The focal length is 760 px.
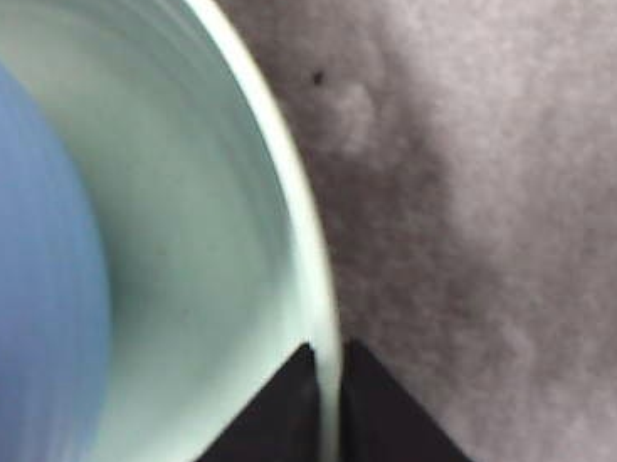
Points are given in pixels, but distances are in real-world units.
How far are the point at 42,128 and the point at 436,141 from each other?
68mm

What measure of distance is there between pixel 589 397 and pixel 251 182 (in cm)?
6.9

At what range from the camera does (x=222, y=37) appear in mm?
120

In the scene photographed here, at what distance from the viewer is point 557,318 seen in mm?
127

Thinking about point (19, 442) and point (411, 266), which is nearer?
point (19, 442)

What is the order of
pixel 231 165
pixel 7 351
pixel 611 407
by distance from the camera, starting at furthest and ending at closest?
1. pixel 231 165
2. pixel 611 407
3. pixel 7 351

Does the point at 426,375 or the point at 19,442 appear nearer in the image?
the point at 19,442

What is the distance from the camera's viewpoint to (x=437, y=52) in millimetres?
136

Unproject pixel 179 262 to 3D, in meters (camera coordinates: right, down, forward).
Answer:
(-0.025, 0.006, 0.150)

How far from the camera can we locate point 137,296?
0.155 meters

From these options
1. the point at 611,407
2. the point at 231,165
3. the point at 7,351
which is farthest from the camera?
the point at 231,165

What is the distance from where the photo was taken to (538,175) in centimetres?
12.8

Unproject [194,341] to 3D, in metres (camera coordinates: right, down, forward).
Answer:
(-0.022, 0.021, 0.149)

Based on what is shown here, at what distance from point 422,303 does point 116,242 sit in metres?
0.064

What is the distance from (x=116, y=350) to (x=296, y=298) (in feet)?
0.150

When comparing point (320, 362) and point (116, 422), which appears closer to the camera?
point (320, 362)

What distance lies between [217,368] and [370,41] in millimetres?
69

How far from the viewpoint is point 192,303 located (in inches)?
5.87

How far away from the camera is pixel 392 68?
139mm

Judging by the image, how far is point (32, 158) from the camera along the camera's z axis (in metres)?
0.114

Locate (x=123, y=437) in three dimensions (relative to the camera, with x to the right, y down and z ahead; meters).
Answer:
(-0.037, 0.041, 0.156)

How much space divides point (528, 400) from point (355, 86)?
64 mm

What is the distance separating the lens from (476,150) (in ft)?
0.436
